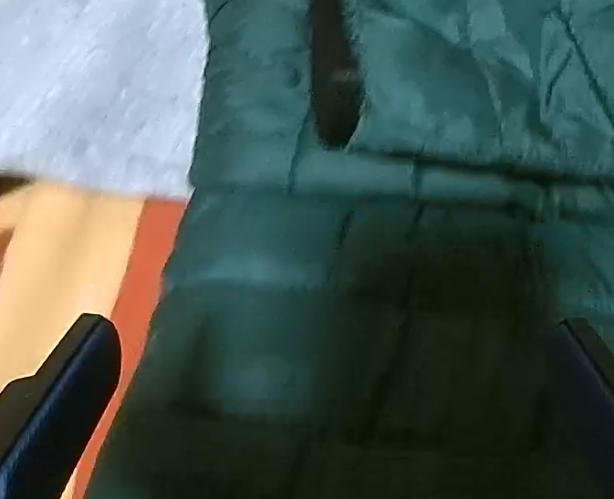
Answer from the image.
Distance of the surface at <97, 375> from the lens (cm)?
Approximately 10.1 cm.
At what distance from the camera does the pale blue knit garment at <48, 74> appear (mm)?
257 mm.
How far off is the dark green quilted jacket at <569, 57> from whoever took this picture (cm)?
I'd say 19.3 cm.
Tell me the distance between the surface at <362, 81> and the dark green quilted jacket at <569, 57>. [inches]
approx 3.4 in
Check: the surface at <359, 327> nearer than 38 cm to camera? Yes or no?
Yes.
